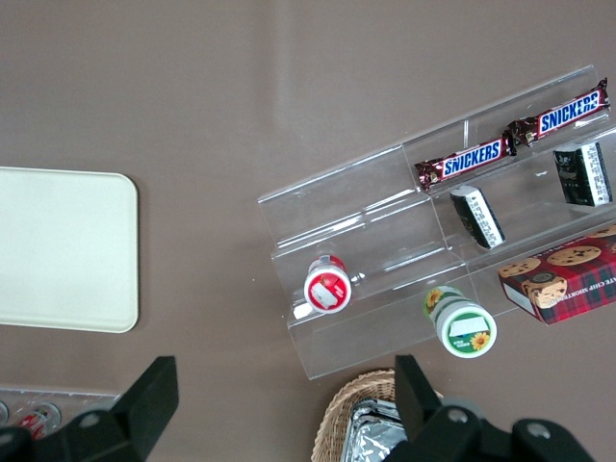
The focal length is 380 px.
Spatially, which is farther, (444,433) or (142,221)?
(142,221)

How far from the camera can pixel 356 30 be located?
540 millimetres

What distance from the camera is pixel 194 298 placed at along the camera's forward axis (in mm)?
608

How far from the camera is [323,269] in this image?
40.4 cm

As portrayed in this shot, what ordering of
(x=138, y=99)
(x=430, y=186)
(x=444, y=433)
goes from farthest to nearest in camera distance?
(x=138, y=99)
(x=430, y=186)
(x=444, y=433)

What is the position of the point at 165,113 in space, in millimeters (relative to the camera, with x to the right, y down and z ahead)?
(-222, -172, 573)

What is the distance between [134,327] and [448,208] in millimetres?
529

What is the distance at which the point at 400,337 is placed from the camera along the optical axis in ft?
1.688

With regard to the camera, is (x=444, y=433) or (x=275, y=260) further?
(x=275, y=260)

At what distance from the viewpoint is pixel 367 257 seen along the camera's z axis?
583 mm

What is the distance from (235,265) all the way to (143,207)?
0.168 m

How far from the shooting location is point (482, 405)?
0.609 metres

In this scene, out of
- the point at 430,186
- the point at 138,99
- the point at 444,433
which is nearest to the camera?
the point at 444,433

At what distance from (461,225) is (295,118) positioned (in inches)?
11.47

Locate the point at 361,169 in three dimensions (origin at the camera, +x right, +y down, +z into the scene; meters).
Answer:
(0.070, -0.086, 0.564)

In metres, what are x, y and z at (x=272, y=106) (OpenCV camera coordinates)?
(-0.060, -0.179, 0.561)

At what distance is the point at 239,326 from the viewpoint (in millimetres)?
611

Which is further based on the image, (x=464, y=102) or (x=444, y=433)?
(x=464, y=102)

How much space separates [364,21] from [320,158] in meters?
0.198

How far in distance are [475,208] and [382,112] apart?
20.7cm

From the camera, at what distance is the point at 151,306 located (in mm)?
615

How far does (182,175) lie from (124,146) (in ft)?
0.321

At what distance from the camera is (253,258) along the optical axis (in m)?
0.594
